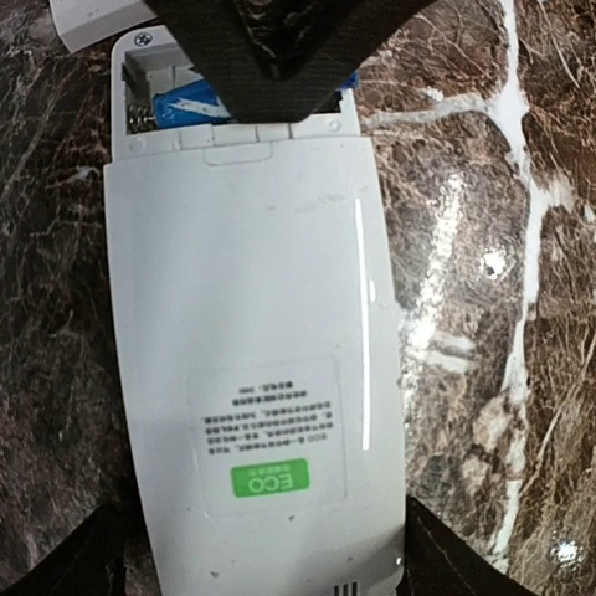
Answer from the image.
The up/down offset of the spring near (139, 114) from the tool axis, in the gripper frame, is 9cm up.
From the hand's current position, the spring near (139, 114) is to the left.
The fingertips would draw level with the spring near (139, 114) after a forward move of 3cm.
